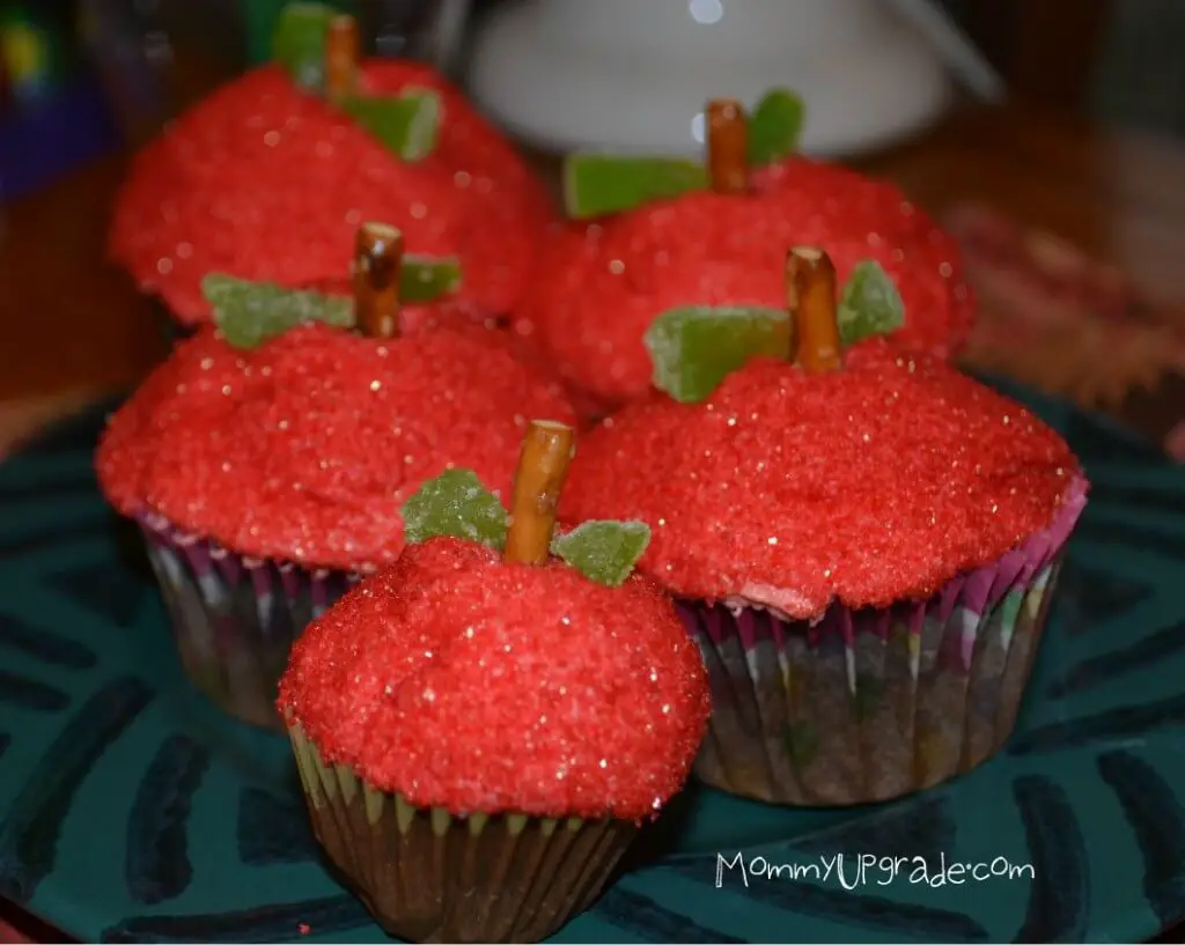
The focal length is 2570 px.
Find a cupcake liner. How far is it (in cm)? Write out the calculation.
Pixel: (876, 683)
Opposite edges: (698, 757), (1046, 614)
Span in pixels = √((1046 - 698)² + (757 - 614)²) = 376 px
Actual span ≈ 5.2 cm
Distance = focal length × actual span / span in pixels = 2570 × 5.2 / 376 = 35.5 cm
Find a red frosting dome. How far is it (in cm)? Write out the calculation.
Pixel: (824, 481)
Opposite edges: (564, 495), (1076, 470)
Span in pixels = √((1076 - 564)² + (495 - 470)²) = 513 px
Actual span ≈ 6.7 cm
Distance = focal length × actual span / span in pixels = 2570 × 6.7 / 513 = 33.6 cm
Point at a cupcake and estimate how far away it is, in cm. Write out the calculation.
Pixel: (838, 547)
Opposite edges: (729, 315), (947, 775)
Span in pixels = √((947 - 729)² + (775 - 315)²) = 509 px
Actual span ≈ 6.8 cm
Distance = focal length × actual span / span in pixels = 2570 × 6.8 / 509 = 34.3 cm
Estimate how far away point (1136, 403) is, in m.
0.468
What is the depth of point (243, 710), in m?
0.376
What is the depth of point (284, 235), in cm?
41.2
